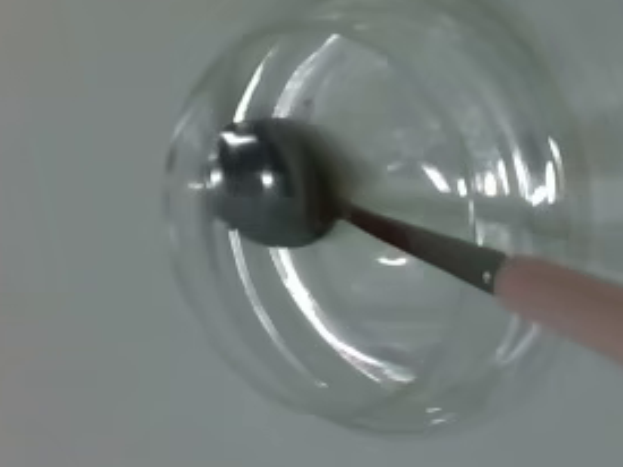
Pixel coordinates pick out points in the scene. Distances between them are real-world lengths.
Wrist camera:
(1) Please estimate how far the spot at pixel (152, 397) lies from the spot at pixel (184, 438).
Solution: Roughly 0.5 inches in a straight line.
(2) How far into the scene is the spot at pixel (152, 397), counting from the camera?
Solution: It's about 12.9 inches away.
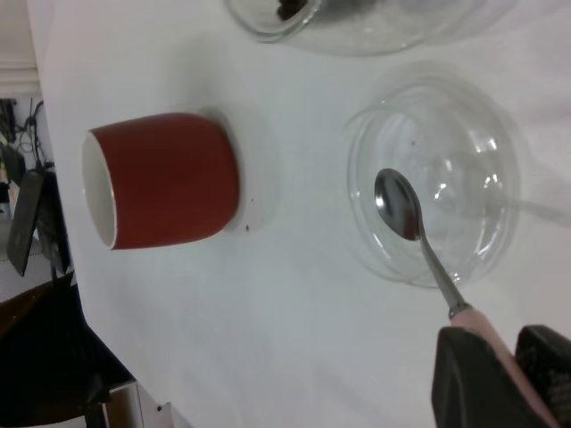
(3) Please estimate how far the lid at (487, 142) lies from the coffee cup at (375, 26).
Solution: Roughly 3.0 inches in a straight line.
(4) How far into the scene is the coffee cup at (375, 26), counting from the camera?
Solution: It's about 9.7 inches away.
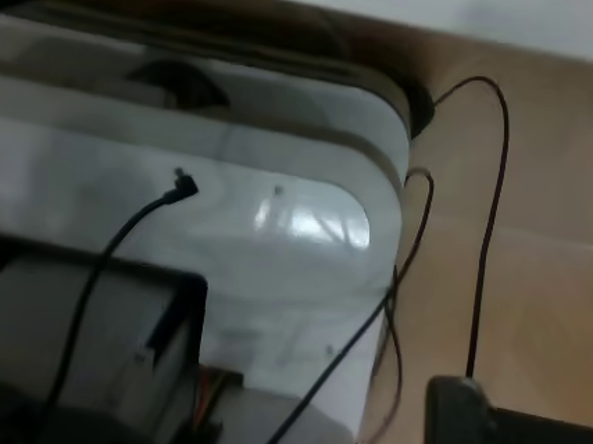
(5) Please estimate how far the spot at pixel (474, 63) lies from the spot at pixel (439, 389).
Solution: Roughly 32.9 inches in a straight line.
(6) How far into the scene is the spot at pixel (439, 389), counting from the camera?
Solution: It's about 4.7 inches away.
